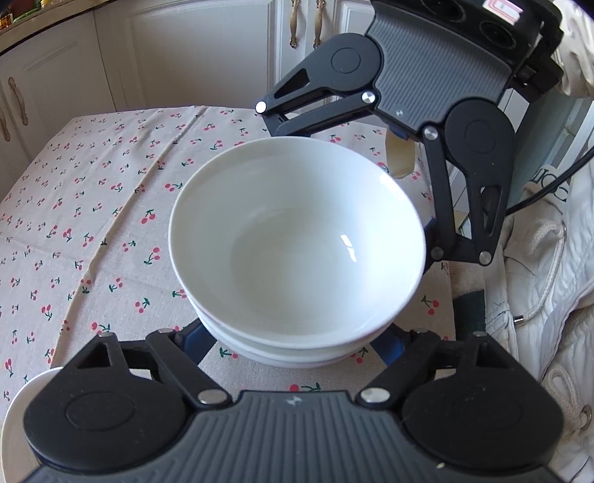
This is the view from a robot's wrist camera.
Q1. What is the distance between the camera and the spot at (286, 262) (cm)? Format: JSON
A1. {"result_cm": 14.7}

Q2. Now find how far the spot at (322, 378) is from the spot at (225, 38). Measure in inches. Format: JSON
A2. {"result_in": 30.0}

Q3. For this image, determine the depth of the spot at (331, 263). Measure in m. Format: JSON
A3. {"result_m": 0.147}

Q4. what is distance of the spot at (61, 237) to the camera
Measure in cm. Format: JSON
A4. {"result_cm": 21.0}

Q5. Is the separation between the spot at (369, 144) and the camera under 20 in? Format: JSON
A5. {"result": true}

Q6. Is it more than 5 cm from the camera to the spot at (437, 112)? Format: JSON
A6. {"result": true}

